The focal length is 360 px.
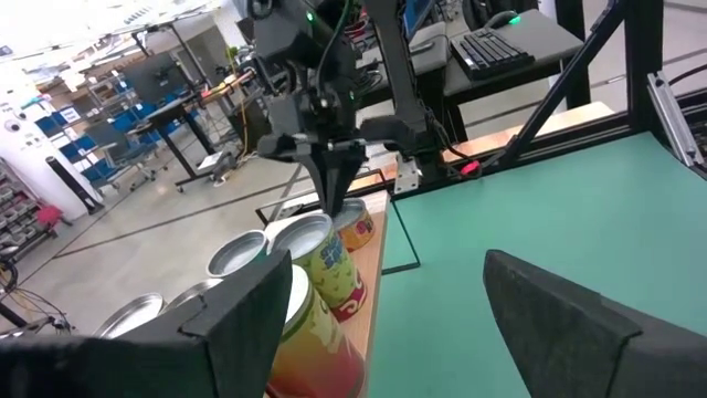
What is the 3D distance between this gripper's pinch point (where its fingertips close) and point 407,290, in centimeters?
44.1

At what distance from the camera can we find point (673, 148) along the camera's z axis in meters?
0.532

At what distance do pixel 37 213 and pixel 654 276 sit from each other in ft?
21.105

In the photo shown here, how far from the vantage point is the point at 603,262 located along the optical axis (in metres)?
0.437

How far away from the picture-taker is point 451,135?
1.088m

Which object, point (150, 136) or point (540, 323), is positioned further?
point (150, 136)

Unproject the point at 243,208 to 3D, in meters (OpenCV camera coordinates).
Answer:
(-1.028, 0.055, 3.251)

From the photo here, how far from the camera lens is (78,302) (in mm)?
3007

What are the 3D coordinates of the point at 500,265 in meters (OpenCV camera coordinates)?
(0.038, 0.017, 0.095)

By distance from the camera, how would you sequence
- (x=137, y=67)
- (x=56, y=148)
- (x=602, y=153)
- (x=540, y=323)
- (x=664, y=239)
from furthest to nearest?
1. (x=56, y=148)
2. (x=137, y=67)
3. (x=602, y=153)
4. (x=664, y=239)
5. (x=540, y=323)

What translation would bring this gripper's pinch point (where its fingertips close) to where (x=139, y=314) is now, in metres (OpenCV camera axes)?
(-0.190, 0.074, 0.184)

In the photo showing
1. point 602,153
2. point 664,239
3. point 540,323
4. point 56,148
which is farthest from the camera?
point 56,148

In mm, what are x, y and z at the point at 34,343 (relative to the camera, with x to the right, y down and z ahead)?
(-33, 14, 36)

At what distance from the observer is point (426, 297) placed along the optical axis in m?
0.505

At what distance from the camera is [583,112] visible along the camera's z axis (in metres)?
0.739

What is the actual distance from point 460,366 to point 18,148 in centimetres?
628.2

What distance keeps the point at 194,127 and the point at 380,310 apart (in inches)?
170.03

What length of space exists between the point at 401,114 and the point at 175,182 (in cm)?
479.5

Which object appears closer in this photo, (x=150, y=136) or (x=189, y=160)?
(x=189, y=160)

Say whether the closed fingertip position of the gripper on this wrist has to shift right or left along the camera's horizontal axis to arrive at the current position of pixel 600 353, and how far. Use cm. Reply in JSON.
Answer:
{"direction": "right", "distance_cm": 3.3}

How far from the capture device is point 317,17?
0.351 metres

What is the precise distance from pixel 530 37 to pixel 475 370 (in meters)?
1.038

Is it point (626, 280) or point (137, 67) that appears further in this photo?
point (137, 67)

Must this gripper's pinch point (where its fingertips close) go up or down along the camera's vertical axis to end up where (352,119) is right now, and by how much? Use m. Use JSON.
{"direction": "up", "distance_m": 0.111}

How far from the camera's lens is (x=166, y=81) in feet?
12.606

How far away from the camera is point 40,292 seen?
11.641 ft

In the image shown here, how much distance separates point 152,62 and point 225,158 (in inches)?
48.40
